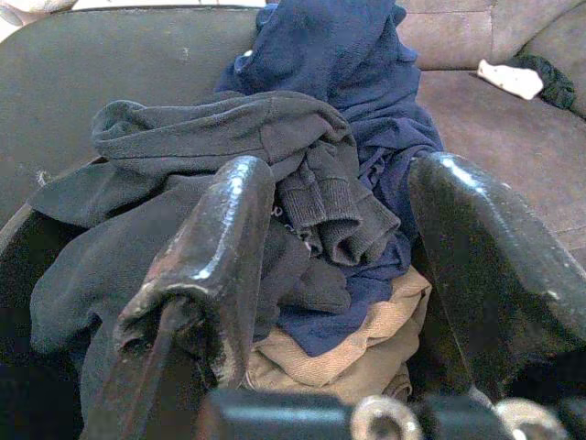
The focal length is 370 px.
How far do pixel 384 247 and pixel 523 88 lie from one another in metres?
0.844

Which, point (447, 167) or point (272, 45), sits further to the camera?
point (272, 45)

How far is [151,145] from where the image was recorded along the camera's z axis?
21.4 centimetres

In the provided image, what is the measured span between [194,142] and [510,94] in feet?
3.043

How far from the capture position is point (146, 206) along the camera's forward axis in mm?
202

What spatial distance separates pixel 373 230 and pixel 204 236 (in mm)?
199

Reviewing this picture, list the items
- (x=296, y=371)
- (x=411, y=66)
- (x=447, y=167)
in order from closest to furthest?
(x=447, y=167), (x=296, y=371), (x=411, y=66)

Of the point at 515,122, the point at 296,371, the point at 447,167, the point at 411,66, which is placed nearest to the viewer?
the point at 447,167

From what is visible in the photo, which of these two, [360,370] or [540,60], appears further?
[540,60]

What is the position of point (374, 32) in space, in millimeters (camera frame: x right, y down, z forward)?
(66, -144, 293)

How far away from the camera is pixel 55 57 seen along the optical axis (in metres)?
0.350

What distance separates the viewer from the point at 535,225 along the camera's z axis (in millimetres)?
62

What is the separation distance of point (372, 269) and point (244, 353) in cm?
21.0

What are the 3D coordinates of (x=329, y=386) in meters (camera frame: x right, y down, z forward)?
(0.025, 0.114, 0.246)

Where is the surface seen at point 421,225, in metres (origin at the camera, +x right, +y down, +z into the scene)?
(0.032, 0.003, 0.092)

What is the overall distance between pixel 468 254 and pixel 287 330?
0.638ft

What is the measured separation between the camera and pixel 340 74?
0.990 feet

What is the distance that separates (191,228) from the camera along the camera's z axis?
64mm

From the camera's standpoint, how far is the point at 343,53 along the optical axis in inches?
11.44

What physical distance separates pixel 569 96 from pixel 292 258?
888 millimetres

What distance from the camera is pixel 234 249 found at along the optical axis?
0.203ft

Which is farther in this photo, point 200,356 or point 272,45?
point 272,45

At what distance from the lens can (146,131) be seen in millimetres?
217
